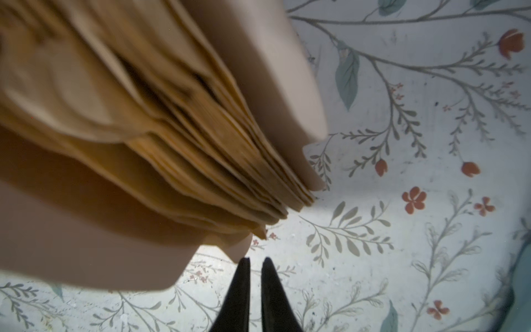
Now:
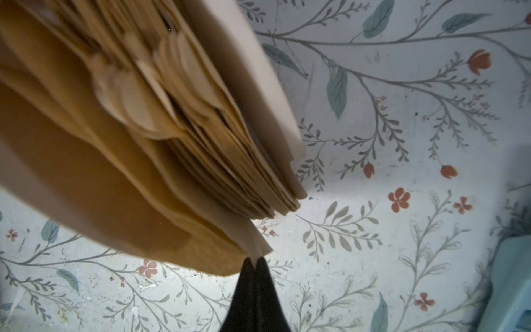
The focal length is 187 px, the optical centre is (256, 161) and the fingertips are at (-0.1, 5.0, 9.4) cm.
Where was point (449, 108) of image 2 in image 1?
[474, 97]
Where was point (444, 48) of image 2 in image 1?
[471, 28]
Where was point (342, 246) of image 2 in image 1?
[350, 250]
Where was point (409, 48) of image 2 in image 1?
[431, 27]
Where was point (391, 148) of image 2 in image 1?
[407, 143]
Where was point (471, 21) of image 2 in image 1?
out of view
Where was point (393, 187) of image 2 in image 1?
[408, 186]
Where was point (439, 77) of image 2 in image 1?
[464, 62]
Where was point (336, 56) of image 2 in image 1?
[347, 37]
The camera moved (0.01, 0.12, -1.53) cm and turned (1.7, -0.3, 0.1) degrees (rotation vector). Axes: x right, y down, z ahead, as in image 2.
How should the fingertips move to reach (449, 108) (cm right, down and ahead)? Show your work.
Match in image 1: (474, 97)
Lens distortion: small
With the camera's turn undone = (474, 97) rotated by (-1.7, 0.3, -0.1) degrees = (474, 102)
Disparity in x = 474 - 449 = 25 px
Pixels from centre = 474 - 256 = 218 px
Depth = (focal length * move right - pixels from centre * move ahead) / disparity = (187 * 0.01 - 218 * (-1.53)) / 25 = (1.87 - (-333.54)) / 25 = 335.41 / 25 = 13.4 cm
Right of the camera ≈ 13.9 cm
Down from the camera ≈ -3.6 cm
From the fingertips = (right, down, depth) - fingertips = (13.9, -3.6, 13.4) - (-0.1, 5.0, 9.4) = (14.0, -8.6, 4.0) cm
Would the fingertips close on that exact spot? no
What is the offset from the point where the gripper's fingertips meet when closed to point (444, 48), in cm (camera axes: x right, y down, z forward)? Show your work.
Match in image 1: (471, 28)
Lens distortion: small
With the camera's turn undone = (471, 28) rotated by (-1.7, 0.3, -0.1) degrees = (469, 35)
Disparity in x = 469 - 444 = 25 px
Pixels from centre = 469 - 256 = 213 px
Depth = (focal length * move right - pixels from centre * move ahead) / disparity = (187 * 0.01 - 213 * (-1.53)) / 25 = (1.87 - (-325.89)) / 25 = 327.76 / 25 = 13.1 cm
Right of the camera ≈ 13.3 cm
Down from the camera ≈ -7.4 cm
From the fingertips = (right, down, depth) - fingertips = (13.3, -7.4, 13.1) - (-0.1, 5.0, 9.4) = (13.4, -12.4, 3.7) cm
Would the fingertips close on that exact spot? no
